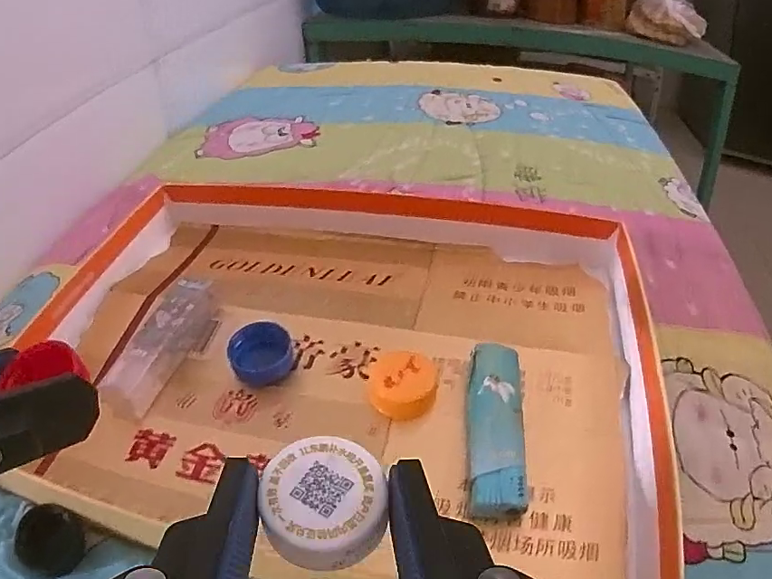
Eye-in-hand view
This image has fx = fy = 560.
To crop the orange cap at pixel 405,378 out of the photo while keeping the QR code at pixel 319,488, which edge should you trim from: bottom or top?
Top.
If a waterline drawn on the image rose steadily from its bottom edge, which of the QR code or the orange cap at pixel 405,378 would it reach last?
The orange cap.
